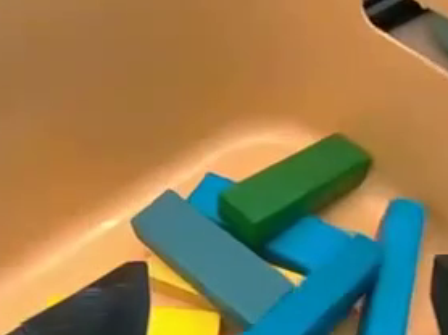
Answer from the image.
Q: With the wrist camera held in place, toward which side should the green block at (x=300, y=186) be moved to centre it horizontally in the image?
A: left
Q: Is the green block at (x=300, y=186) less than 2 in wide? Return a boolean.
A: true
